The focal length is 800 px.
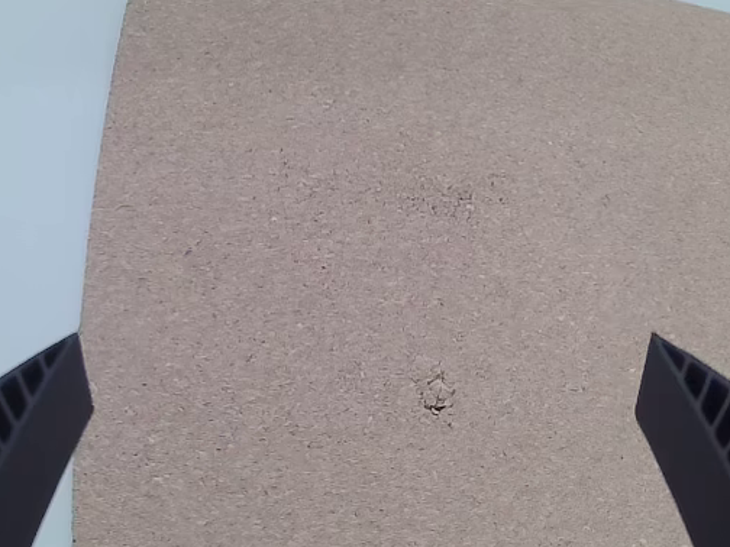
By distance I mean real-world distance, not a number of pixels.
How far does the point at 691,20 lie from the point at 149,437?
0.302 m

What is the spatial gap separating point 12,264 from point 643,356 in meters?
0.233

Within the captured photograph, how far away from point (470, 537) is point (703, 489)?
0.159 meters

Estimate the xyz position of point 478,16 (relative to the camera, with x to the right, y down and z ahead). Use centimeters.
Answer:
(4.8, -10.8, 31.8)

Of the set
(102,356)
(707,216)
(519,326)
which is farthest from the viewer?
(707,216)

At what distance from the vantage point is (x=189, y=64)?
0.292 meters

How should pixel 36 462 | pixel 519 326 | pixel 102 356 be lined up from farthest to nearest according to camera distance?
1. pixel 519 326
2. pixel 102 356
3. pixel 36 462

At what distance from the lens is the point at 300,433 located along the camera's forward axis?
10.00 inches

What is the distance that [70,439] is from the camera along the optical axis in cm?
12.1

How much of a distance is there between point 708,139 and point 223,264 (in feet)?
0.694

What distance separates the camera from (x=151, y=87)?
0.287 metres

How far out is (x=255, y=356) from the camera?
0.854 feet

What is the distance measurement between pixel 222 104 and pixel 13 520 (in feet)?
0.710

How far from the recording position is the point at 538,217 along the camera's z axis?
29.1cm

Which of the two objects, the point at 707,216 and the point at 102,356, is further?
the point at 707,216

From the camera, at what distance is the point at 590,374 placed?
0.901ft

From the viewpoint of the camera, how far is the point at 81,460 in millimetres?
241

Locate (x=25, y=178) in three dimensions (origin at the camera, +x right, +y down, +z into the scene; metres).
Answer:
(-0.126, -0.035, 0.271)

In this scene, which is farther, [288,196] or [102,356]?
[288,196]

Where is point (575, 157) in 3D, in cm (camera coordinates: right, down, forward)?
(8.2, -4.6, 30.2)

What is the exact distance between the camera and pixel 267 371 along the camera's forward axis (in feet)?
0.850

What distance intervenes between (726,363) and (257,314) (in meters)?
0.180

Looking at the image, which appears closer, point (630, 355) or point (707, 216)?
point (630, 355)
